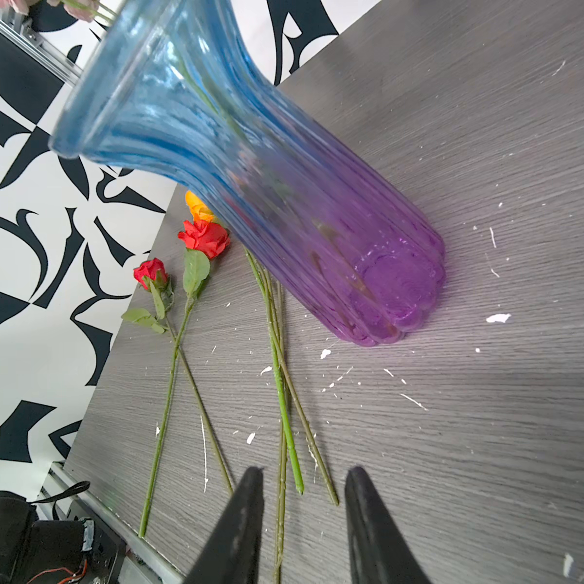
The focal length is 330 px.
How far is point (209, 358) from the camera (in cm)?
41.6
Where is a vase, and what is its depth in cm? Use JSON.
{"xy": [173, 108], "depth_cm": 12.1}
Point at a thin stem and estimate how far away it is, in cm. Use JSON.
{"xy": [147, 507], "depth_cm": 37.4}
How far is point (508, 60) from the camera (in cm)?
28.0
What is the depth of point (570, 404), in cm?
16.5
